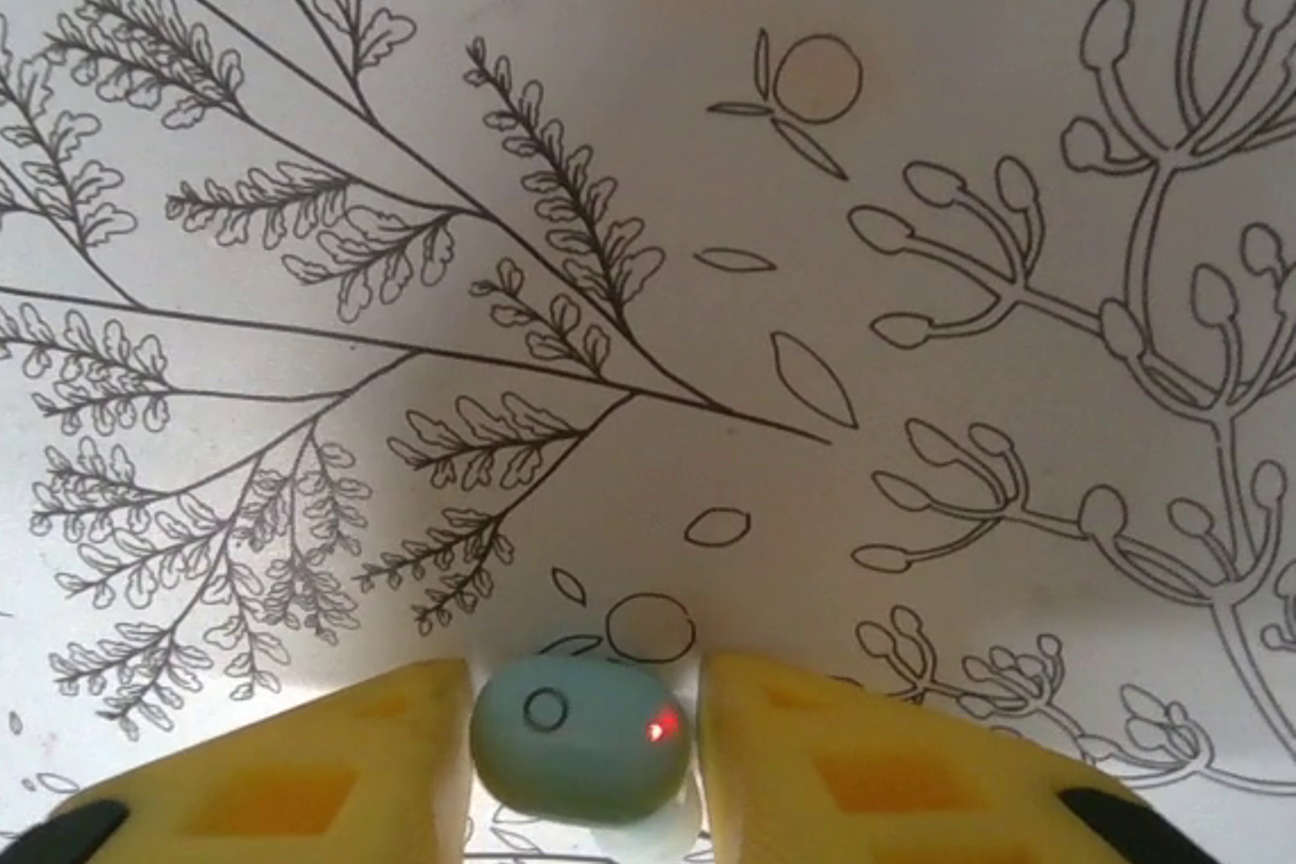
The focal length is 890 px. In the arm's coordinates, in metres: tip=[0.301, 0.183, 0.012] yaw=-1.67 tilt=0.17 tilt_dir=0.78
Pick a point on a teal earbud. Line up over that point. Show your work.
Teal earbud: pixel (574, 744)
Going straight down, the gripper lands at: (586, 696)
Offset right in the image ≈ 0.000 m
Offset up in the image ≈ 0.001 m
Image right, in the arm's axes = (cos(yaw), sin(yaw)) = (cos(-1.67), sin(-1.67)) = (-0.099, -0.995)
Image up, in the arm's axes = (-sin(yaw), cos(yaw)) = (0.995, -0.099)
Move = offset right × image right + offset up × image up = 0.000 × (-0.099, -0.995) + 0.001 × (0.995, -0.099) = (0.001, 0.000) m
Goal = tip + move = (0.301, 0.183) + (0.001, 0.000) = (0.302, 0.183) m
Length of the move = √(0.001² + 0.000²) = 0.001 m
Lined up to begin with (within 0.02 m)? 0.001 < 0.02, so yes
